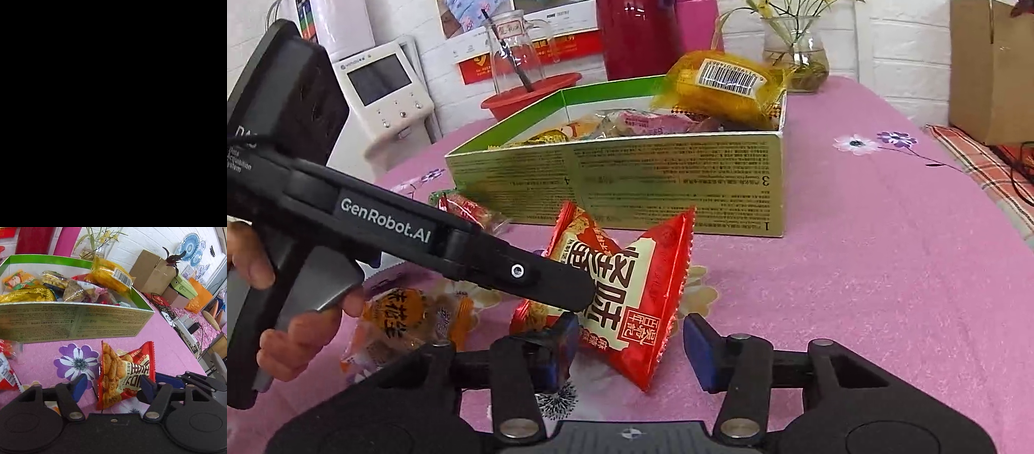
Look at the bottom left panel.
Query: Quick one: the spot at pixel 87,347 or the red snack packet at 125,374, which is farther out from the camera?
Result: the spot at pixel 87,347
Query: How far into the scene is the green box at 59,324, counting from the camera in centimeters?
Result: The depth is 15.5 centimetres.
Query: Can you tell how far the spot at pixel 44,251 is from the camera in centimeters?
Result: Its depth is about 32.5 centimetres.
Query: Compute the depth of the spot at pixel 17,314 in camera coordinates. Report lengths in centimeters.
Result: About 11.1 centimetres.
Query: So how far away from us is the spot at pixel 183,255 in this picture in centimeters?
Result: That's 58.4 centimetres.
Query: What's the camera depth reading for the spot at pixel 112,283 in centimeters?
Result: Maybe 23.1 centimetres.
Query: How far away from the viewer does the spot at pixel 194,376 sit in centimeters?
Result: The camera is 18.4 centimetres from the spot at pixel 194,376.
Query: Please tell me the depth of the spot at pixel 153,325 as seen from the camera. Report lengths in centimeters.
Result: It's about 34.1 centimetres away.
